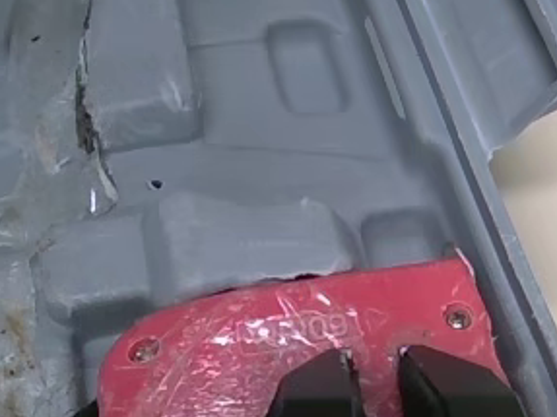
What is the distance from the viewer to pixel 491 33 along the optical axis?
0.463 feet

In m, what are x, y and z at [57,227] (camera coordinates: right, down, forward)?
(-0.037, 0.003, 0.129)

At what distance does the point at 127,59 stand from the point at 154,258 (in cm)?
4.3

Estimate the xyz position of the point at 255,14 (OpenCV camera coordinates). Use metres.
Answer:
(-0.004, -0.039, 0.161)

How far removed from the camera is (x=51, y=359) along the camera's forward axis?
11.9cm

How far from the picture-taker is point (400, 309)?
0.348 feet

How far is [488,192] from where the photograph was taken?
130 mm

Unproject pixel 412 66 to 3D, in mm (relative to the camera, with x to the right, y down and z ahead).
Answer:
(26, -27, 148)

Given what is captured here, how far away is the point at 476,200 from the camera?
0.131 metres

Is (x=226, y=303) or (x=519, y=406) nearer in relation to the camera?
(x=519, y=406)

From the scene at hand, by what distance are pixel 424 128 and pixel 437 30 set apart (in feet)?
0.080

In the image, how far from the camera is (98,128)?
0.460 ft

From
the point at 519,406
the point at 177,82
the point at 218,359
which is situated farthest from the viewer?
the point at 177,82

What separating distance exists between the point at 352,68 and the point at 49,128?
5.8 centimetres

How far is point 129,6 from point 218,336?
7.9cm

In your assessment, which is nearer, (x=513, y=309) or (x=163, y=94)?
(x=513, y=309)

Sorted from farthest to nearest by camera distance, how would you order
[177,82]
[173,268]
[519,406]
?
[177,82], [173,268], [519,406]

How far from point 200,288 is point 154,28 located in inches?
2.24

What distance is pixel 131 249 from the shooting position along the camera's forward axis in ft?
0.415

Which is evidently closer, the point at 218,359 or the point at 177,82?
the point at 218,359

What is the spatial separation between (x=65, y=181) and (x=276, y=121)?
1.57 inches

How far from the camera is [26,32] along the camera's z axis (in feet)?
0.514

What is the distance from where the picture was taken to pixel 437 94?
0.470 ft
